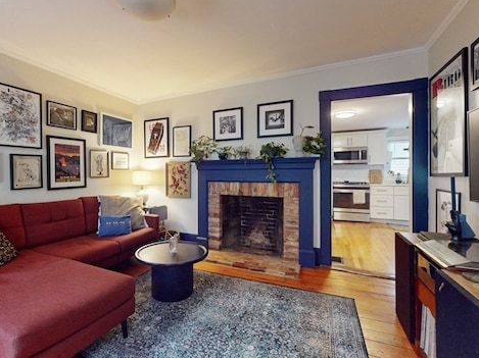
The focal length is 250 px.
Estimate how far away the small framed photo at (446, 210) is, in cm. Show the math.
Endpoints: (446, 189), (445, 233)
Real size ~ 39.2 cm
Size in the image = sqrt((446 - 445)**2 + (233 - 189)**2) = 44 px
Distance from the camera = focal length * real size / size in the image = 250 * 39.2 / 44 = 222.7 cm
